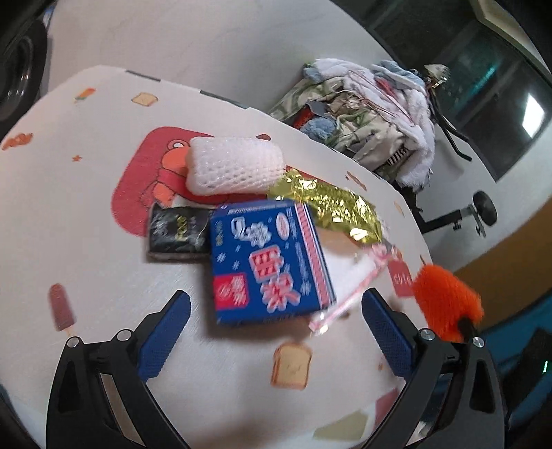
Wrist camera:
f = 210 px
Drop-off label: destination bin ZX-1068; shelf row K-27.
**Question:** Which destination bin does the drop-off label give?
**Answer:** ZX-1068

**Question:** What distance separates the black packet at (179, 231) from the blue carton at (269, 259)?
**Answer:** 7.7 centimeters

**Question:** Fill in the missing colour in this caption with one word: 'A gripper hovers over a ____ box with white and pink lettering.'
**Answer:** Blue

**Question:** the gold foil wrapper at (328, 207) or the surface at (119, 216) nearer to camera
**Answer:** the surface at (119, 216)

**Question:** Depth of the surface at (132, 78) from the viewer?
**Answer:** 25.6 centimeters

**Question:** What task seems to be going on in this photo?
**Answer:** A gripper seems to be reaching down to pick up items from a cluttered table.

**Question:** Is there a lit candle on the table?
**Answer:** No, there isn't one.

